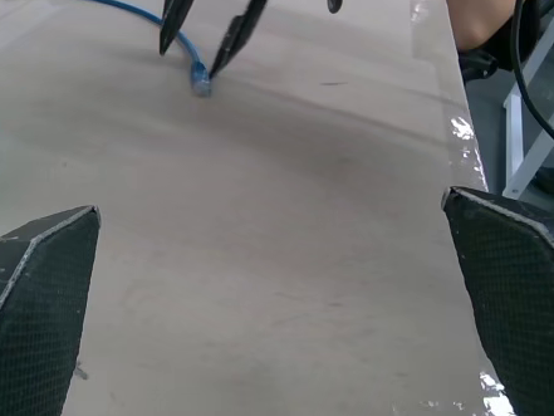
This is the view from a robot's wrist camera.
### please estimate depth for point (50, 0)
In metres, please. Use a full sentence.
The camera sees point (50, 0) at a depth of 0.417 metres.

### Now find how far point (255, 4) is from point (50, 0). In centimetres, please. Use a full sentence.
The real-world distance between point (50, 0) and point (255, 4) is approximately 20.8 centimetres.

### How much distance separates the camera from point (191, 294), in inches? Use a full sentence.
Point (191, 294) appears at a camera distance of 8.2 inches.

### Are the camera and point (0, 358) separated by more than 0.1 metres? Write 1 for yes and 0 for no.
0

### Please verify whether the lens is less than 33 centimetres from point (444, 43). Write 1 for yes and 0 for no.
0

